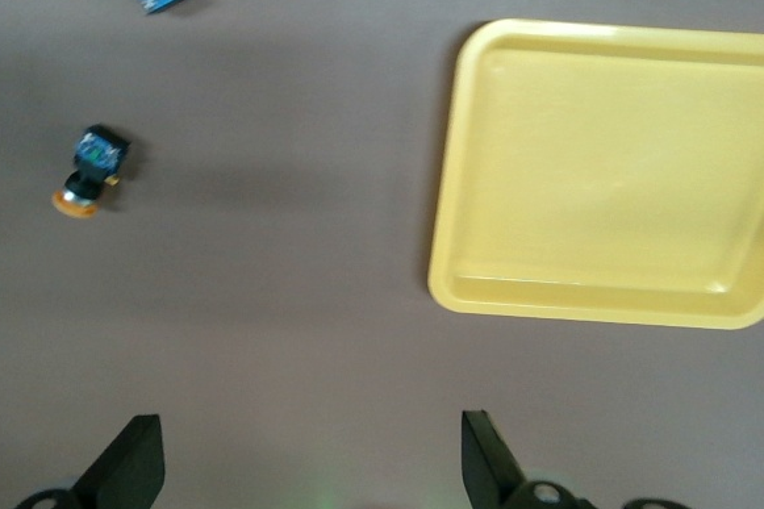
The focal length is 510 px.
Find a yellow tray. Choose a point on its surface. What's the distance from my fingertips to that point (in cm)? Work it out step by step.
Where the fingertips would meet: pixel (312, 421), depth ≈ 16.4 cm
Yellow tray: pixel (601, 193), depth ≈ 46.5 cm
Forward = object depth - fingertip depth = 46.5 - 16.4 = 30.1 cm
Right of the fingertips ≈ 24.6 cm
Down from the fingertips ≈ -9.9 cm
Straight-line distance = sqrt(forward^2 + right^2 + down^2) = sqrt(30.1^2 + 24.6^2 + (-9.9)^2) = 40.1 cm
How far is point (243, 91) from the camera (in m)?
0.44
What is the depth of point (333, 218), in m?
0.48
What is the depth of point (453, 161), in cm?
43.2
